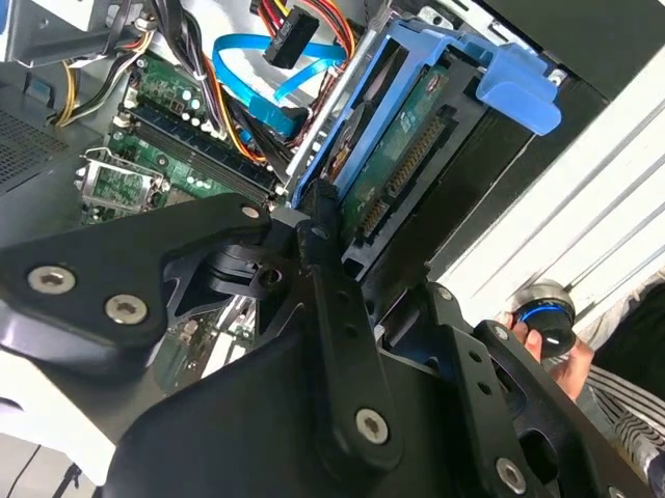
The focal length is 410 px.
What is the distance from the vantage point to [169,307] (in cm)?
9.1

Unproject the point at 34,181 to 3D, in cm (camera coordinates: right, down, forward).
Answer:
(-22.1, -5.0, 30.5)

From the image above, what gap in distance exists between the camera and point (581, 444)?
85 millimetres

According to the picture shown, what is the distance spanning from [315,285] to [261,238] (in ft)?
0.090

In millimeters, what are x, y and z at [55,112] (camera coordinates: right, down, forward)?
(-249, -122, 369)

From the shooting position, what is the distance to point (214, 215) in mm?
101

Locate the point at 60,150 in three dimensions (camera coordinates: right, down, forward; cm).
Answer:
(-22.3, -8.0, 33.7)

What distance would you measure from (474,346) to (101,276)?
7.9cm

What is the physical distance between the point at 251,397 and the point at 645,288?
806mm

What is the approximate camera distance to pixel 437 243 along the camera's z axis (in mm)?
124

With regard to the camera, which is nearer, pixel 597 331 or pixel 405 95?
pixel 405 95

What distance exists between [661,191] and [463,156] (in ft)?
1.250

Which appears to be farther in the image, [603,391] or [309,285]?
[603,391]

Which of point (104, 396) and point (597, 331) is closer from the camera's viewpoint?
point (104, 396)

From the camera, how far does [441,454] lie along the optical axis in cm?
7.2

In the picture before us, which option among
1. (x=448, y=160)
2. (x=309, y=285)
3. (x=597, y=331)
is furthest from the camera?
(x=597, y=331)

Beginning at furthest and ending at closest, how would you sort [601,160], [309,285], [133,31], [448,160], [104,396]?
1. [601,160]
2. [133,31]
3. [448,160]
4. [309,285]
5. [104,396]

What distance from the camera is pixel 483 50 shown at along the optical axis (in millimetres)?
107

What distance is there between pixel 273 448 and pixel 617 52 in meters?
0.201

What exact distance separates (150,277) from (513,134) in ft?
0.306

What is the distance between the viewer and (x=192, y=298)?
0.099 m

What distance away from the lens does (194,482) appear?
0.052 metres

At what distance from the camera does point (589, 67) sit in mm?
173
